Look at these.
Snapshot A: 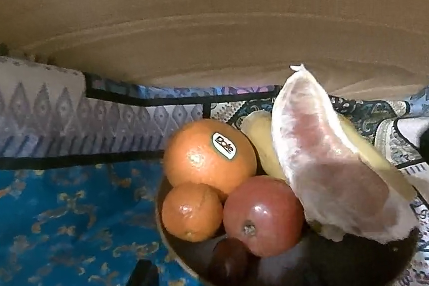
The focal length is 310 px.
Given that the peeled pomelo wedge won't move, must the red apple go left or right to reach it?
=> right
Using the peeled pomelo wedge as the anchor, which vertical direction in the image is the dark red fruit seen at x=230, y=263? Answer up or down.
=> down
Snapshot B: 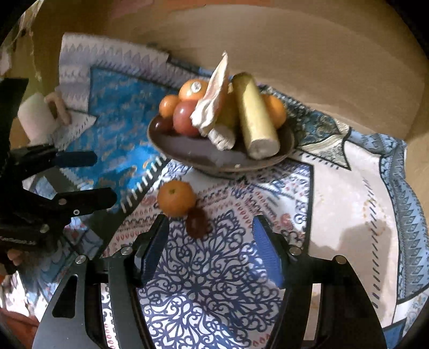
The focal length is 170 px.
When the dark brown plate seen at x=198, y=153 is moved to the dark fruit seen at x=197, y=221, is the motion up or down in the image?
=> down
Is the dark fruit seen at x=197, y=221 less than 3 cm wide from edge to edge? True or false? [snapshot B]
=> true
